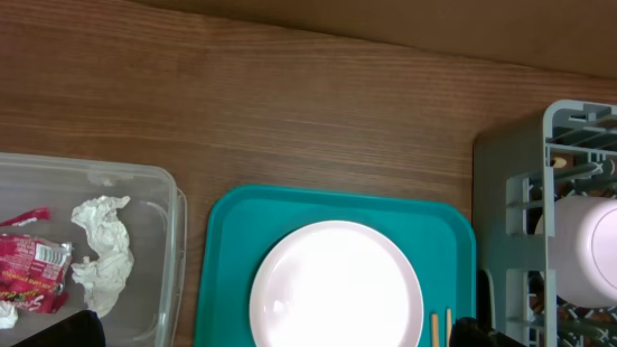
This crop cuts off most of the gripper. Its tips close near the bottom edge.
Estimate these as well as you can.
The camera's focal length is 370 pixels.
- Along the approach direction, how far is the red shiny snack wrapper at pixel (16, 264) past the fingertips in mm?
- about 227 mm
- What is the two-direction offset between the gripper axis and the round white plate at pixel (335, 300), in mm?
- right 64 mm and down 201 mm
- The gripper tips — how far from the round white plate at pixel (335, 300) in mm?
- about 321 mm
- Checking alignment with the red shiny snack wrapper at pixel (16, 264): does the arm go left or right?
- left
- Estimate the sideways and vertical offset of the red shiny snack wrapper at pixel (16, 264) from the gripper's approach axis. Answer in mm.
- left 263 mm and down 144 mm
